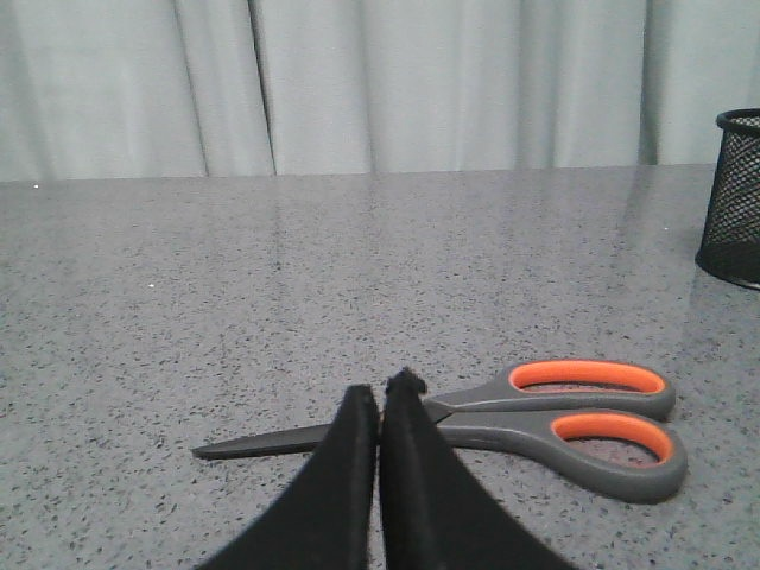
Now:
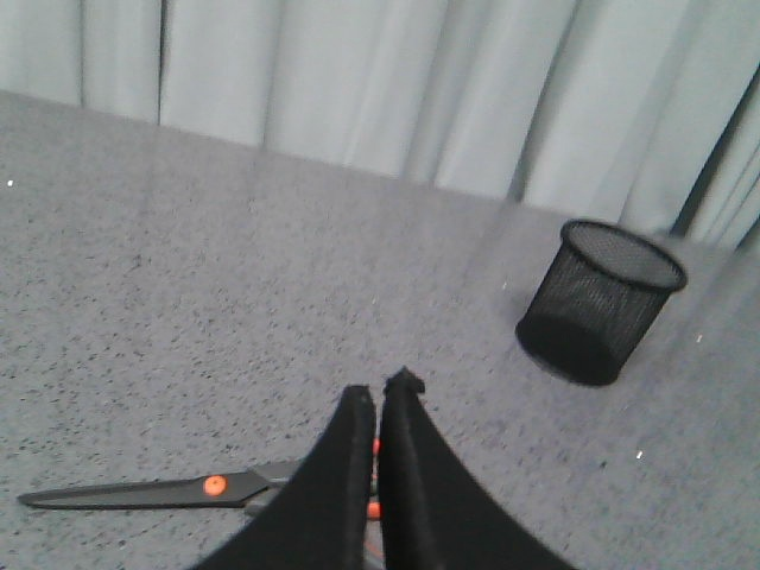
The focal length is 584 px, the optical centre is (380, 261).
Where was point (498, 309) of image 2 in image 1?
[667, 247]
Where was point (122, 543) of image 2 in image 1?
hidden
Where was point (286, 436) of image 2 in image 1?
[459, 376]
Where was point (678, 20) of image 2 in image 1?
out of view
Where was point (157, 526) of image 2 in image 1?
hidden
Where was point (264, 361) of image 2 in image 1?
[418, 321]
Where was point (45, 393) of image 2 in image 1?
[209, 370]
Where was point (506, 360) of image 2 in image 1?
[694, 287]
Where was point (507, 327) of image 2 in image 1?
[684, 260]
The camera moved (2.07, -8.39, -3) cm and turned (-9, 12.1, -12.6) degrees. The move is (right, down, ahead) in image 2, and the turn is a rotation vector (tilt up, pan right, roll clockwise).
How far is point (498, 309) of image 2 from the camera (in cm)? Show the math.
Same point in image 1: (667, 247)
Lens distortion: small
Corrected for the turn = (667, 247) rotated by (9, -12.1, 12.6) degrees = (535, 205)
Disparity in y = 205 - 309 = -104 px
Pixels from centre = 205 - 261 = -56 px
Depth = (focal length · move down - pixels from centre · move ahead) / disparity = (584 · (-8.39) - (-56) · (-3)) / (-104) = (-4899.76 - 168) / (-104) = -5067.76 / (-104) = 48.7 cm
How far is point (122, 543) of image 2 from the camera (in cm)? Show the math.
Same point in image 1: hidden, so can't triangulate
Estimated depth ≈ 25.1 cm
